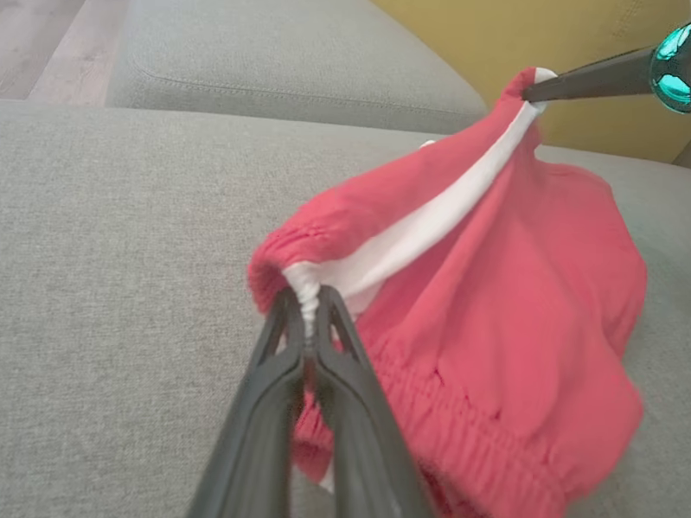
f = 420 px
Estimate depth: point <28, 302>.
Its depth is about 16.8 centimeters.
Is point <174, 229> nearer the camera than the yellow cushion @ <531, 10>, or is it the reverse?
Closer: point <174, 229>
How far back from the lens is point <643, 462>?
About 19.5 centimeters.
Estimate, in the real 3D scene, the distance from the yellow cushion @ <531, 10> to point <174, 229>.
I'd say 68.3 centimeters.
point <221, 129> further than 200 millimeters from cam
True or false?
True
